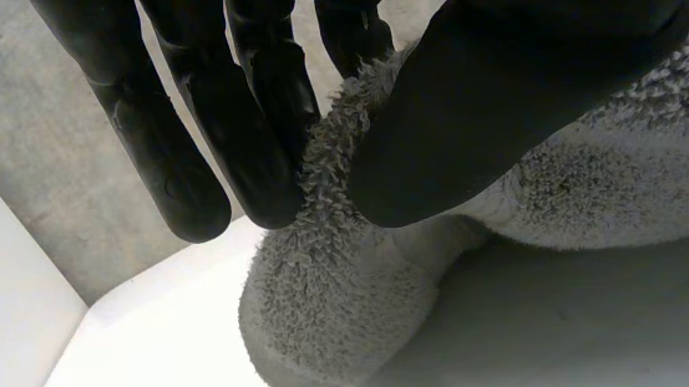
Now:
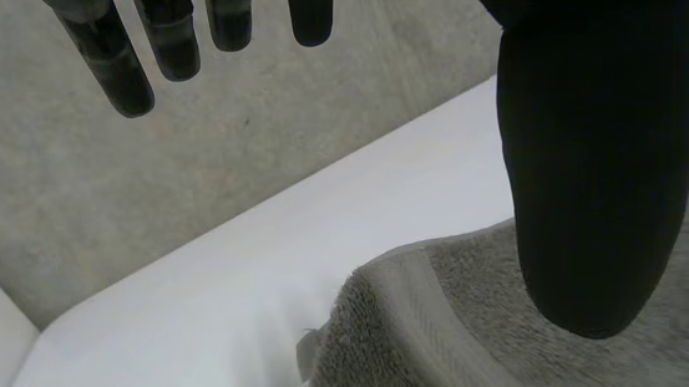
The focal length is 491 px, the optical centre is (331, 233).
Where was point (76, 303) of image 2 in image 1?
[119, 283]
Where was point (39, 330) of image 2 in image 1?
[87, 306]
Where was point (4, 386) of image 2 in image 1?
[60, 345]
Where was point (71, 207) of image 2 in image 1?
[117, 198]
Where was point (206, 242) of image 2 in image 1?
[232, 228]
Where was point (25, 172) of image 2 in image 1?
[79, 167]
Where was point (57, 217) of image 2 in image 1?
[105, 206]
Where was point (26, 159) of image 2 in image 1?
[80, 156]
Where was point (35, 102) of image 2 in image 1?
[89, 107]
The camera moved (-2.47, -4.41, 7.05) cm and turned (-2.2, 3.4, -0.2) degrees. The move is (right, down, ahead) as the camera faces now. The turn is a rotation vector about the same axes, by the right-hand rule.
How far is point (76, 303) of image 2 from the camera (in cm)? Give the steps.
In image 1: (119, 283)
Lens distortion: small
Without the rotation = (119, 283) rotated by (2.2, -3.4, 0.2) degrees = (84, 264)
Parallax in y = 264 − 303 = -39 px
Pixels from centre = 264 − 233 = 31 px
Depth = (focal length × move down − pixels from centre × move ahead) / parallax = (491 × (-4.41) − 31 × 7.05) / (-39) = (-2165.31 − 218.55) / (-39) = -2383.86 / (-39) = 61.1 cm
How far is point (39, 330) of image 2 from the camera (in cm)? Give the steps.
In image 1: (87, 306)
Lens distortion: small
Without the rotation = (87, 306) rotated by (2.2, -3.4, 0.2) degrees = (51, 288)
Parallax in y = 288 − 330 = -42 px
Pixels from centre = 288 − 233 = 55 px
Depth = (focal length × move down − pixels from centre × move ahead) / parallax = (491 × (-4.41) − 55 × 7.05) / (-42) = (-2165.31 − 387.75) / (-42) = -2553.06 / (-42) = 60.8 cm
